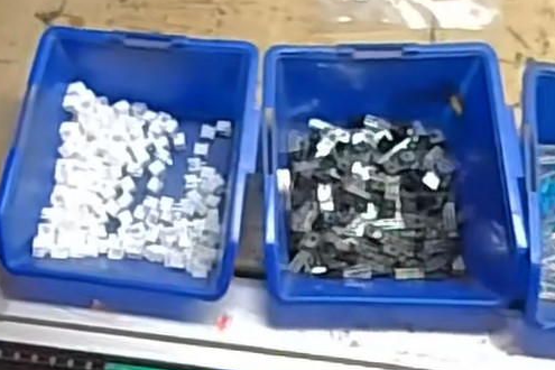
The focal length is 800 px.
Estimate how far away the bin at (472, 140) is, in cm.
41.1
